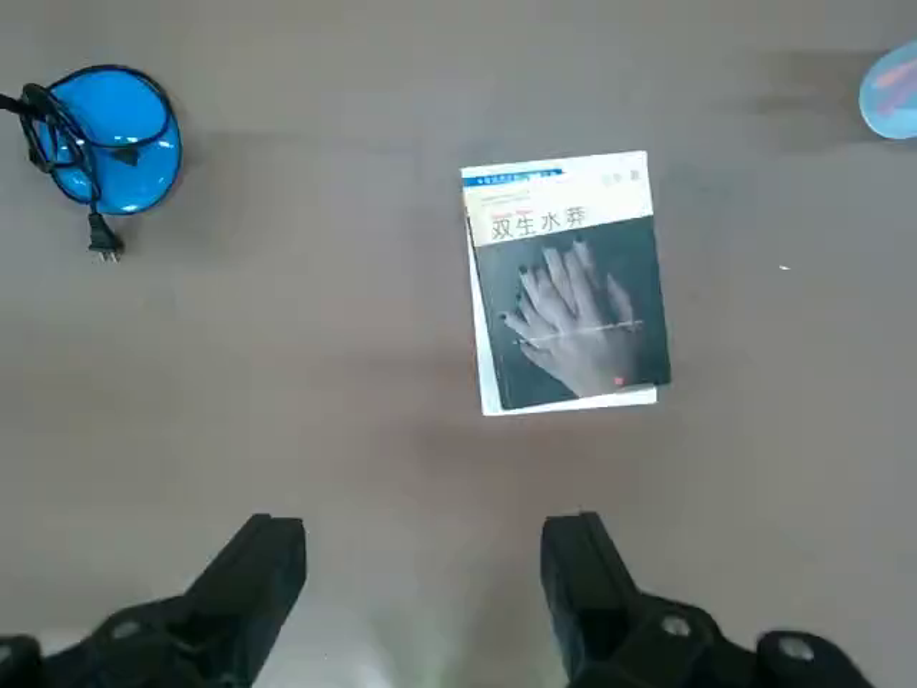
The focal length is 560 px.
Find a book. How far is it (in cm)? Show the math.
Position in the image: (568, 311)
Opposite edges: (554, 159), (577, 407)
Size in pixels = √((577 − 554)² + (407 − 159)²) = 249 px
Physical size ≈ 23.5 cm
Depth = focal length × physical size ÷ size in pixels = 560 × 23.5 ÷ 249 = 52.9 cm
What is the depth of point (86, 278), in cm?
59.0
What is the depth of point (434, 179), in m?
0.557
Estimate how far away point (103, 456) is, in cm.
62.7
